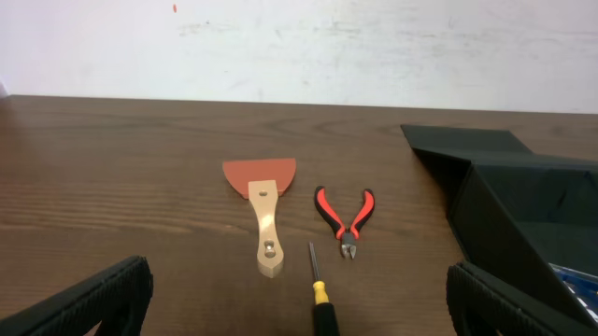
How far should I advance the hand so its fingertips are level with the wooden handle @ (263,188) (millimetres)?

248mm

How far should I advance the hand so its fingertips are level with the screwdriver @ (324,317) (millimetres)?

92mm

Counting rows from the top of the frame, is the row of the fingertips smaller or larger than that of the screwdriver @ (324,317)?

Smaller

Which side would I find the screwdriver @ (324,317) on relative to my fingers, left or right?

Right

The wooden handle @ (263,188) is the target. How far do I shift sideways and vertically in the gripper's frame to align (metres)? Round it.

0.05m left and 0.11m down

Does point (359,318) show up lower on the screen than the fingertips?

Yes

